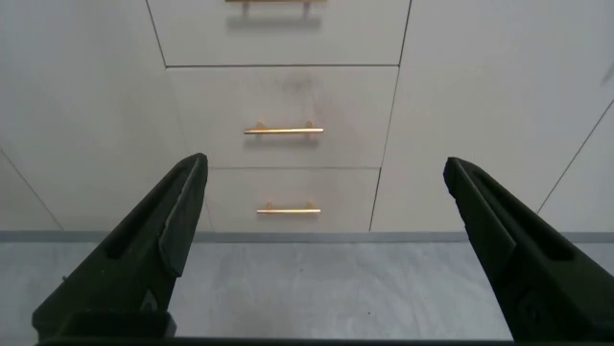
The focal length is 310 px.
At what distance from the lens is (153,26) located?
485 mm

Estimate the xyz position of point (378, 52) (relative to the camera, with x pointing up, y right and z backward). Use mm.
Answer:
(194, 118, -510)

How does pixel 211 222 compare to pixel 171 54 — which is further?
pixel 211 222

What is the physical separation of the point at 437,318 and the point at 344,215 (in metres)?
0.319

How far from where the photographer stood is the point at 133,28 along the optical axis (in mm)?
486

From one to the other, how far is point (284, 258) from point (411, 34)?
616 mm

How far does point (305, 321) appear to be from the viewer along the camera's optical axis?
2.378 feet

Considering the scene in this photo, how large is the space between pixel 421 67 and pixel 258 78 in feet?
0.905

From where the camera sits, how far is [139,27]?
0.486m

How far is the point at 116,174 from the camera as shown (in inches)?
27.21

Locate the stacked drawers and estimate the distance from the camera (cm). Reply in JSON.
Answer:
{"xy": [283, 114], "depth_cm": 57.9}

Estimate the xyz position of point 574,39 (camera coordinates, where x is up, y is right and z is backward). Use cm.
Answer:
(20.9, 42.5, -49.4)

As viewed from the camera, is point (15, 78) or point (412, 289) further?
point (412, 289)

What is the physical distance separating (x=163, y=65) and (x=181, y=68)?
0.030m

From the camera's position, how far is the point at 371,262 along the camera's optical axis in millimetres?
832

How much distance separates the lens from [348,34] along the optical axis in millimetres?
491

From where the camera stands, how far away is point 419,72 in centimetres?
53.1

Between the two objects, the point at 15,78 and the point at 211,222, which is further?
the point at 211,222
